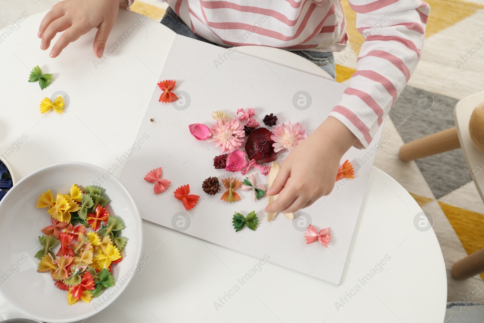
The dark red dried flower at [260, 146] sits 52.1cm from the camera.
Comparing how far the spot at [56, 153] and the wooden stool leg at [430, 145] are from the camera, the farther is the wooden stool leg at [430, 145].
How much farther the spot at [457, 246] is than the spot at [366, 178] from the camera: 36.2cm.
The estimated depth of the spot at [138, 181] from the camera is 51.5cm.
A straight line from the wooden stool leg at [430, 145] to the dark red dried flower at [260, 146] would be 46.9cm long.
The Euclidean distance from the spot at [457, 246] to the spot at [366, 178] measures 50.7cm.
